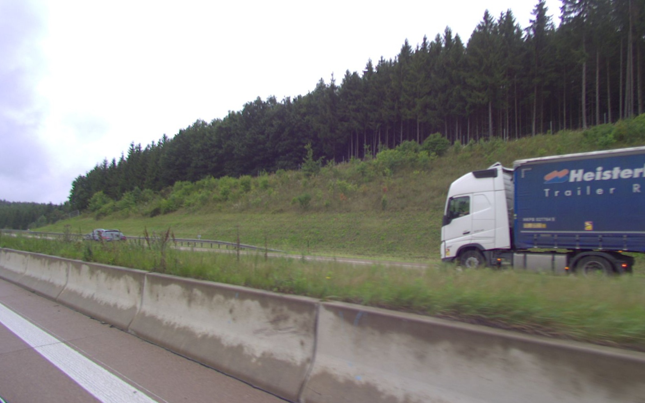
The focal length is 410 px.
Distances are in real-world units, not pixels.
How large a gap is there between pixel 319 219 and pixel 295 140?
37.0 meters

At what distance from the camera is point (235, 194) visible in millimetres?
64432

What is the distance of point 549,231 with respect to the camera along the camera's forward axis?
1267cm

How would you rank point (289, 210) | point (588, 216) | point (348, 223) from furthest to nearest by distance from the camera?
point (289, 210)
point (348, 223)
point (588, 216)

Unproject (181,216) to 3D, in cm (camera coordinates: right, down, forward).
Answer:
(-2308, 234, 6804)

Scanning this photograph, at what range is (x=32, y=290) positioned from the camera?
984 centimetres

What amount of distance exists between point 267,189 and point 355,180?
1748 centimetres

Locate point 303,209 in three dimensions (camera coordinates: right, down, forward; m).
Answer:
(-2.21, 0.87, 47.67)

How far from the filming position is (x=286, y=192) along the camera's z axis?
193 feet

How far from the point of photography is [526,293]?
107 inches

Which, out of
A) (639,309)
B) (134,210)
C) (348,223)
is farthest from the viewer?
(134,210)

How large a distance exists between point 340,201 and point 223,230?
1583cm

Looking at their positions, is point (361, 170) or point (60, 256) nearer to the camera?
point (60, 256)

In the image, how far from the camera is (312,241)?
37116 millimetres

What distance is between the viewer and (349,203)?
43758mm

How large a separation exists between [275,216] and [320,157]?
97.6 ft

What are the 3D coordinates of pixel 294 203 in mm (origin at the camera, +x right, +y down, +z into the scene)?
(-3383, 212, 50521)

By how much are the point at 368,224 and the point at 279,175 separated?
3478 centimetres

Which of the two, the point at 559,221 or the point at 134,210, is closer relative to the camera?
the point at 559,221

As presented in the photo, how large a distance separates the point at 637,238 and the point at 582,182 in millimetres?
2135

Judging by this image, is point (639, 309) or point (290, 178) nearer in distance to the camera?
point (639, 309)

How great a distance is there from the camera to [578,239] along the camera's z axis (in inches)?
474

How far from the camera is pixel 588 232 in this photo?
1186 centimetres
